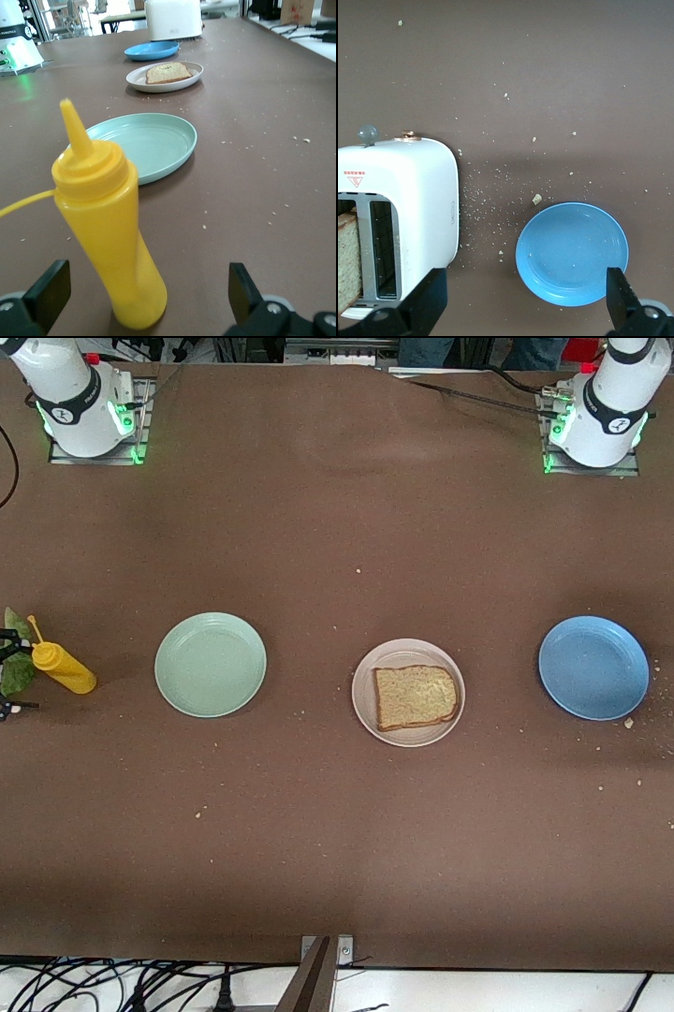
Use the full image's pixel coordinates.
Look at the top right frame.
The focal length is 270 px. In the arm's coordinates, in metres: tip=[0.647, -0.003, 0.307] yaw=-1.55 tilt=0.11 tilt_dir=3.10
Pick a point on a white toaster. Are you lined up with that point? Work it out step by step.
White toaster: pixel (416, 188)
Going straight down, the gripper lands at: (540, 170)
Error right in the image: about -0.144 m
Error up in the image: about 0.011 m, ignoring height (the point only appears below the landing spot because of the viewpoint)
Image right, in the arm's axes = (cos(yaw), sin(yaw)) = (cos(-1.55), sin(-1.55)) = (0.021, -1.000)
Image up, in the arm's axes = (-sin(yaw), cos(yaw)) = (1.000, 0.021)
Move = error right * image right + error up * image up = -0.144 * (0.021, -1.000) + 0.011 * (1.000, 0.021) = (0.008, 0.144) m
Goal = tip + move = (0.647, -0.003) + (0.008, 0.144) = (0.655, 0.141) m
Length of the move = sqrt(0.008^2 + 0.144^2) = 0.144 m
Lined up (within 0.02 m)? 0.144 >= 0.02, so no
